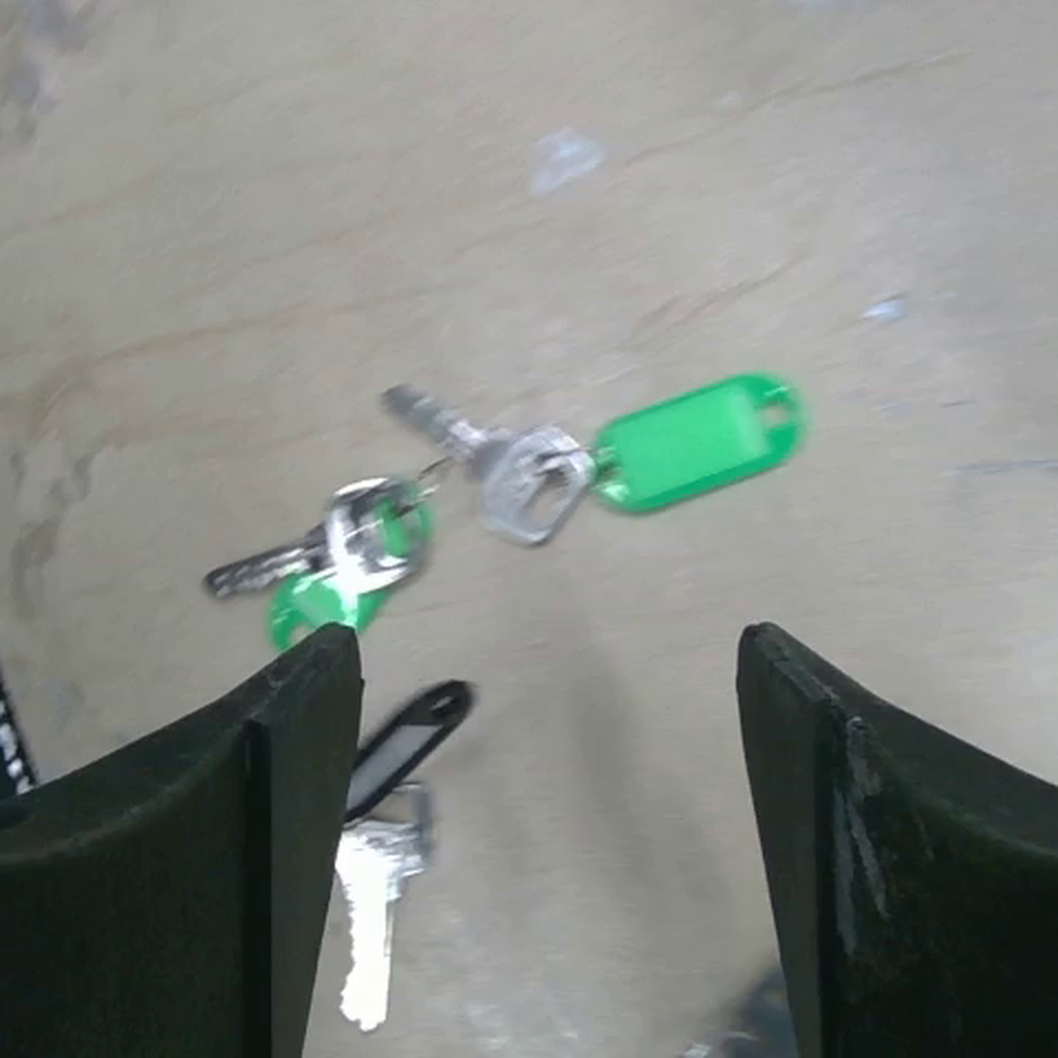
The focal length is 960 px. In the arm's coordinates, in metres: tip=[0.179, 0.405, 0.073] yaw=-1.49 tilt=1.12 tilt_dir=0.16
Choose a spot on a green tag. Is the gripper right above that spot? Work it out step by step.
Green tag: at (708, 439)
Going straight down, the gripper lands at: (598, 675)
Gap right in the image ≈ 0.025 m
Gap up in the image ≈ 0.051 m
Image right, in the arm's axes = (cos(yaw), sin(yaw)) = (cos(-1.49), sin(-1.49)) = (0.081, -0.997)
Image up, in the arm's axes = (-sin(yaw), cos(yaw)) = (0.997, 0.081)
Move = gap right · image right + gap up · image up = 0.025 · (0.081, -0.997) + 0.051 · (0.997, 0.081) = (0.053, -0.021) m
New position = tip + move = (0.179, 0.405) + (0.053, -0.021) = (0.232, 0.384) m
Distance to move = √(0.053² + (-0.021)²) = 0.057 m
Lined up (within 0.02 m)? 0.057 ≥ 0.02, so no
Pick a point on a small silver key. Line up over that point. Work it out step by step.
Small silver key: at (525, 461)
Going straight down, the gripper lands at: (598, 675)
Gap right in the image ≈ -0.015 m
Gap up in the image ≈ 0.048 m
Image right, in the arm's axes = (cos(yaw), sin(yaw)) = (cos(-1.49), sin(-1.49)) = (0.081, -0.997)
Image up, in the arm's axes = (-sin(yaw), cos(yaw)) = (0.997, 0.081)
Move = gap right · image right + gap up · image up = -0.015 · (0.081, -0.997) + 0.048 · (0.997, 0.081) = (0.047, 0.019) m
New position = tip + move = (0.179, 0.405) + (0.047, 0.019) = (0.226, 0.424) m
Distance to move = √(0.047² + 0.019²) = 0.051 m
Lined up before the move (within 0.02 m)? 0.051 ≥ 0.02, so no
